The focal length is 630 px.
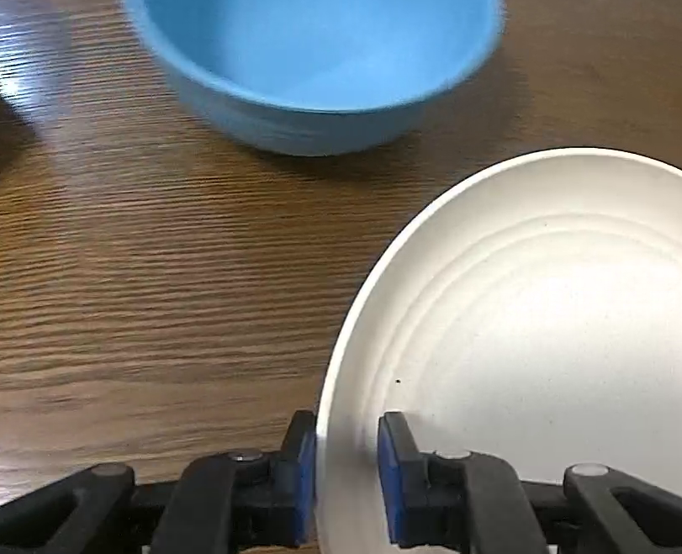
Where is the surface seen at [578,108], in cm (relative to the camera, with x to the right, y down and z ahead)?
(12.7, -9.0, 31.2)

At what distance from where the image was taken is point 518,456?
175mm

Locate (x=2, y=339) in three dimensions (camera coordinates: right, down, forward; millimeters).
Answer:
(-134, 25, 222)

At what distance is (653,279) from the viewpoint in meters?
0.19

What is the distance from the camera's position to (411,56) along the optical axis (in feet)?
0.90

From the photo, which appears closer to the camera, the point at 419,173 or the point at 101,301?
the point at 101,301

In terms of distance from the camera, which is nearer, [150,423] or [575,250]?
[575,250]

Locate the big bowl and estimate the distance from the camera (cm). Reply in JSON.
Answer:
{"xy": [313, 7], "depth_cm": 28.8}

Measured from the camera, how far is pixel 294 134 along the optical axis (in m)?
0.21

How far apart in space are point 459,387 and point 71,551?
0.426 feet

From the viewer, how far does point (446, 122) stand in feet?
0.96

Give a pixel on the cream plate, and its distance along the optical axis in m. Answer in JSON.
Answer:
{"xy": [590, 335], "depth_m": 0.190}

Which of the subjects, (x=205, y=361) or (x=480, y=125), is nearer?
(x=205, y=361)

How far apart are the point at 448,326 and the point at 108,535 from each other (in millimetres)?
122

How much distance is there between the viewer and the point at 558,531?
0.09 meters

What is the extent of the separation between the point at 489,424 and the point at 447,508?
8.2 cm

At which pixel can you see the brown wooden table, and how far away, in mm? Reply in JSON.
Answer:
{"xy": [18, 302], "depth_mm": 229}

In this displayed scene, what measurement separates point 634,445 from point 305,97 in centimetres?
20.5

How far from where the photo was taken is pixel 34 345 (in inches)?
8.80

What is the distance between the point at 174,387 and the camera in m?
0.23
